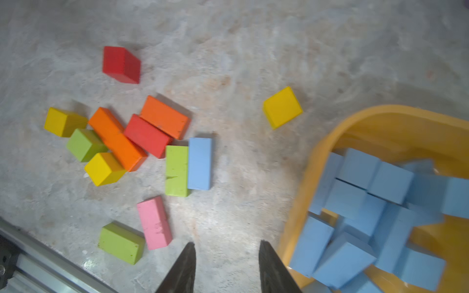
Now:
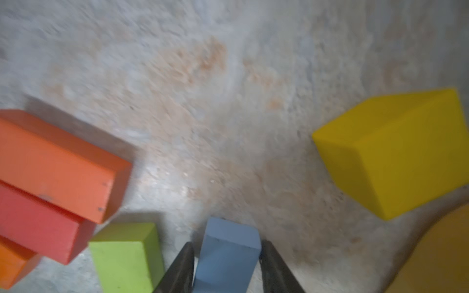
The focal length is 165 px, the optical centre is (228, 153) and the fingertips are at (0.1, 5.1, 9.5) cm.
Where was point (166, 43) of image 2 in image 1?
[210, 76]
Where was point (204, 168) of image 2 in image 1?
[219, 122]
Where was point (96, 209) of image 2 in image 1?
[177, 132]
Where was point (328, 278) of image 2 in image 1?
[274, 180]
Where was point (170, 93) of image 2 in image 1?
[209, 93]
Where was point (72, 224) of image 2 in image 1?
[166, 138]
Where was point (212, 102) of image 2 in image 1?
[224, 96]
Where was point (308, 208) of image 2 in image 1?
[262, 141]
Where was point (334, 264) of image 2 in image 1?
[276, 172]
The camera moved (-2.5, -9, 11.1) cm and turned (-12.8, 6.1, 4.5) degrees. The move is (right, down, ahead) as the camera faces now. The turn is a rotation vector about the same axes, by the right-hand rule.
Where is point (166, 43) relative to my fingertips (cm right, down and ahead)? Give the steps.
Same point in image 1: (210, 76)
Lens distortion: small, but non-square pixels can throw off triangulation
Depth ~ 7.6 cm
Right of the camera ~ -2.8 cm
Down from the camera ~ -4.7 cm
Offset = (right, down, depth) - fingertips = (-2.8, -4.7, 7.6) - (0.1, 5.1, 9.5) = (-2.9, -9.8, -1.9) cm
Between the fingers? no
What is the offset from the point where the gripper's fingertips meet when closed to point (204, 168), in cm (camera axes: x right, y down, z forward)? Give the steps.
Same point in image 1: (219, 122)
Lens distortion: small, but non-square pixels can throw off triangulation
Depth ~ 8.8 cm
Right of the camera = (x - centre x) * depth / focal length = (204 - 228) * 8.8 / 165 = -1.3 cm
Down from the camera = (y - centre y) * depth / focal length = (168 - 153) * 8.8 / 165 = 0.8 cm
Offset = (right, down, depth) - fingertips = (-1.3, 0.8, 8.8) - (0.1, 5.1, 9.5) = (-1.4, -4.3, -0.7) cm
Between the fingers? no
